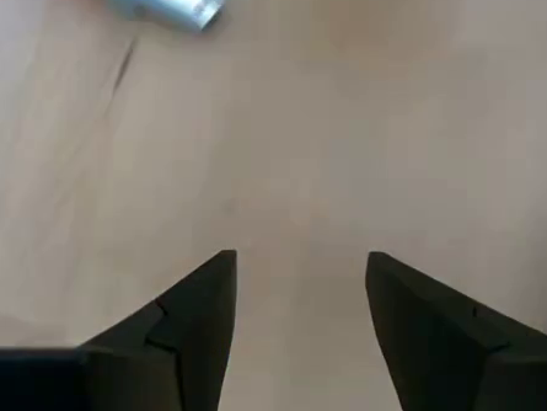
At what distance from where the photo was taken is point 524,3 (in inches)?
7.21

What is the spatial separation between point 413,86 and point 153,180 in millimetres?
126

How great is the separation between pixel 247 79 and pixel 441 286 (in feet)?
0.438

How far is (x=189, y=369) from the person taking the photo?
65 millimetres

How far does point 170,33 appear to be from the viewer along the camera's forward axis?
7.30 inches

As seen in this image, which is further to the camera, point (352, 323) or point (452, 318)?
point (352, 323)

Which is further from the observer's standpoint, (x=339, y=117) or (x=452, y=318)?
(x=339, y=117)

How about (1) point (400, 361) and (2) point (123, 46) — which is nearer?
(1) point (400, 361)

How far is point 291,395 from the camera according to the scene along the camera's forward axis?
171mm

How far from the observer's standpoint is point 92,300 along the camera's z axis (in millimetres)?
176

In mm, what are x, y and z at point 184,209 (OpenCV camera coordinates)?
(-40, 2, 179)

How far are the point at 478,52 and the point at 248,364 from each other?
6.85 inches

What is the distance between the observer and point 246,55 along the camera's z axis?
0.184 meters

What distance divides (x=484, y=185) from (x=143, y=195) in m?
0.153

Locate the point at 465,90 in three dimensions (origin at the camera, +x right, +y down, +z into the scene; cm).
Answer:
(8.7, -5.2, 18.1)

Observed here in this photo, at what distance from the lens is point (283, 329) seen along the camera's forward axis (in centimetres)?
17.3

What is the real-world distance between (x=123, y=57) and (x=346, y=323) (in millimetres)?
158

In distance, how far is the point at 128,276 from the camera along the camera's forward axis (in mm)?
177

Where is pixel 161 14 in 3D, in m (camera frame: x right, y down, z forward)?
(-0.051, -0.087, 0.180)

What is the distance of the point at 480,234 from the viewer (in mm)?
176
